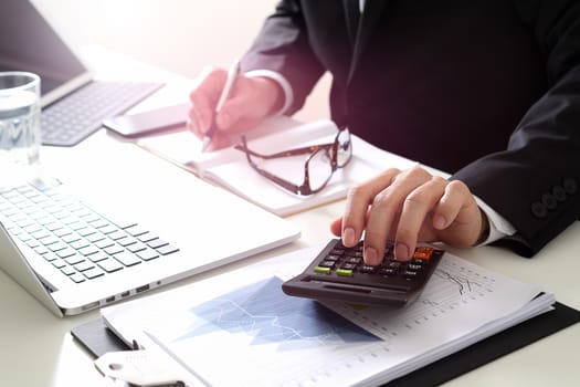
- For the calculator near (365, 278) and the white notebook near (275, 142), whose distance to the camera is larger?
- The white notebook.
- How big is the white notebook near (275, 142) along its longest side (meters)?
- 0.292 m.
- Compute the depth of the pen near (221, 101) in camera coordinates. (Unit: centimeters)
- 142.7 cm.
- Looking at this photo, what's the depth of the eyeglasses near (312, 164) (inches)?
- 51.7 in.
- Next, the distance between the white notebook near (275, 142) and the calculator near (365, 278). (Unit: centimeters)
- 38.3 cm.
